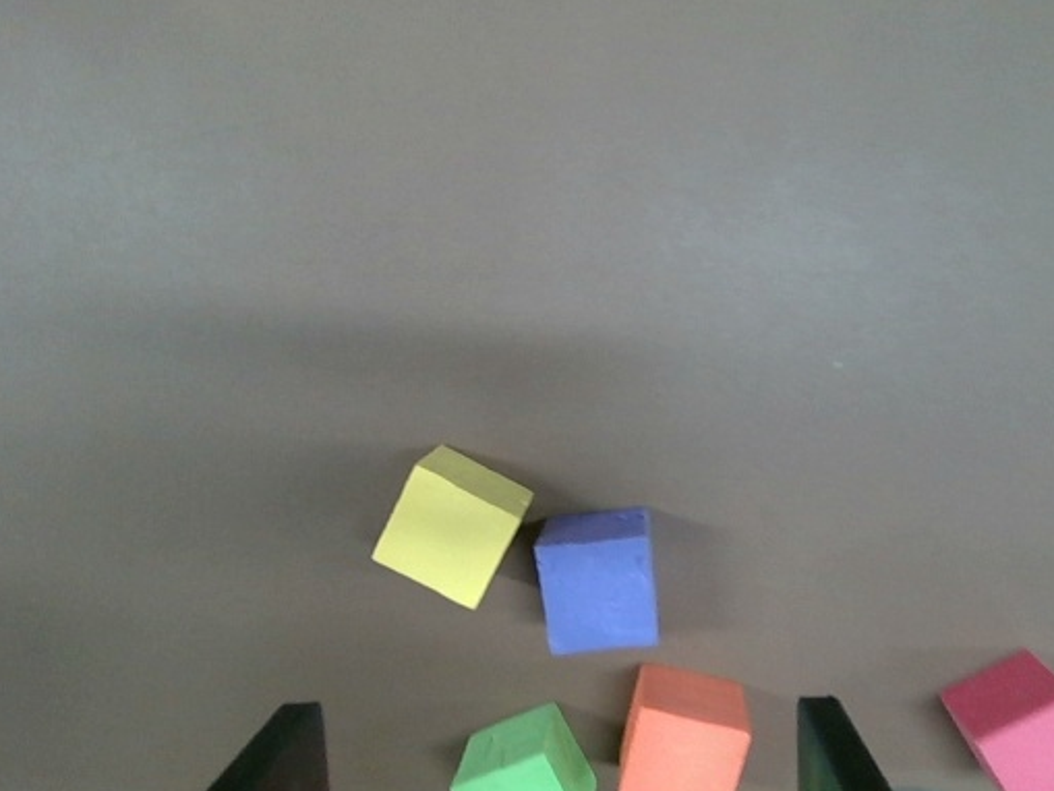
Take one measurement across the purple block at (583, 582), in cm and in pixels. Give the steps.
Real size ≈ 6.0 cm
Endpoints: (541, 587), (652, 576)
Size in pixels = √((652 − 541)² + (587 − 576)²) = 112 px
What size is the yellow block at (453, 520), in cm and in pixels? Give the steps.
Real size ≈ 7.2 cm
Endpoints: (422, 582), (482, 466)
Size in pixels = √((482 − 422)² + (582 − 466)²) = 131 px
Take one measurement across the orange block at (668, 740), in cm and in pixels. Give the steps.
Real size ≈ 6.7 cm
Endpoints: (625, 730), (744, 758)
Size in pixels = √((744 − 625)² + (758 − 730)²) = 122 px
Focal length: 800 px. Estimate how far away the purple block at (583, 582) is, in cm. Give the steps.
Depth = focal length × real size / size in pixels = 800 × 6.0 / 112 = 42.9 cm
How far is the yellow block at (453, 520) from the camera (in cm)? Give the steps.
Depth = focal length × real size / size in pixels = 800 × 7.2 / 131 = 44.0 cm
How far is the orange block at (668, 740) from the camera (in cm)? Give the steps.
Depth = focal length × real size / size in pixels = 800 × 6.7 / 122 = 43.9 cm
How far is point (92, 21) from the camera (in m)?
0.450
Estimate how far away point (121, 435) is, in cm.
48.6
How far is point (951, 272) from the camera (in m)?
0.447
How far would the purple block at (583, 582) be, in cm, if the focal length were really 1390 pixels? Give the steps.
Depth = focal length × real size / size in pixels = 1390 × 6.0 / 112 = 74.5 cm
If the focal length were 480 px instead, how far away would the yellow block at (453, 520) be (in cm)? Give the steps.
Depth = focal length × real size / size in pixels = 480 × 7.2 / 131 = 26.4 cm
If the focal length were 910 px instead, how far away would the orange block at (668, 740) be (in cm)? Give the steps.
Depth = focal length × real size / size in pixels = 910 × 6.7 / 122 = 50.0 cm
